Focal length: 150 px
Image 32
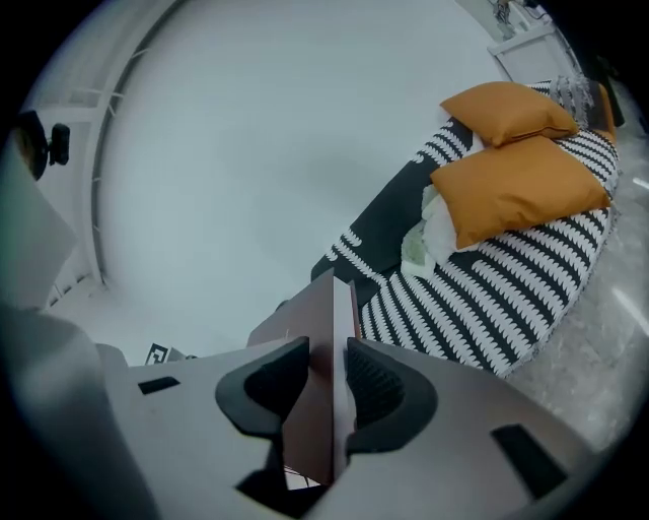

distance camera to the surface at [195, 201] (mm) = 661
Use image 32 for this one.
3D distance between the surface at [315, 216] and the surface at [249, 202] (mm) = 348
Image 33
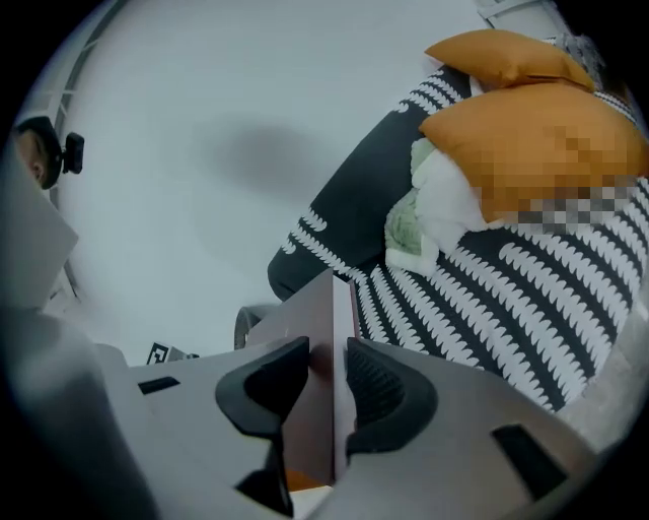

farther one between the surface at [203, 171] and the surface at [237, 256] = surface at [237, 256]
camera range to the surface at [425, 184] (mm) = 367
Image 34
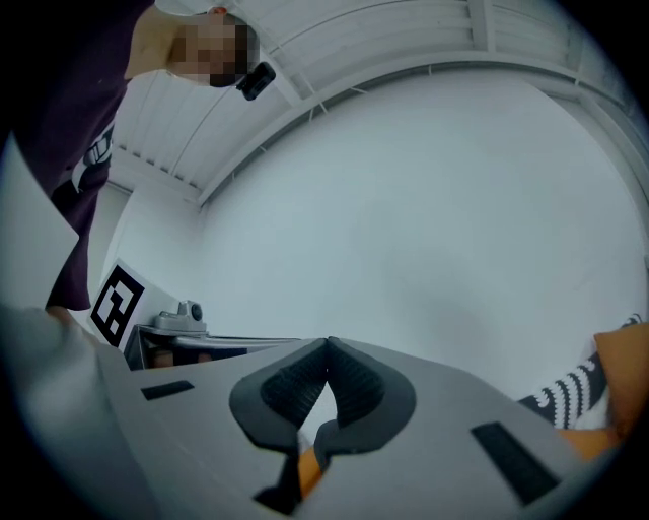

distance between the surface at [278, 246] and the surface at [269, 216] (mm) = 269
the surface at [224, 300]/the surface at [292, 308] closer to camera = surface at [292, 308]
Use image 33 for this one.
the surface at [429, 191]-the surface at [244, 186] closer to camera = surface at [429, 191]
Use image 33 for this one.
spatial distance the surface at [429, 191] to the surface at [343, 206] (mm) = 256
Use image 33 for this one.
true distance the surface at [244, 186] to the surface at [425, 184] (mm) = 590
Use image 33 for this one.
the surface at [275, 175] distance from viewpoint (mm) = 470
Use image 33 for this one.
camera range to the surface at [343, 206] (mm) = 471
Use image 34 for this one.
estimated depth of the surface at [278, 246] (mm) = 866
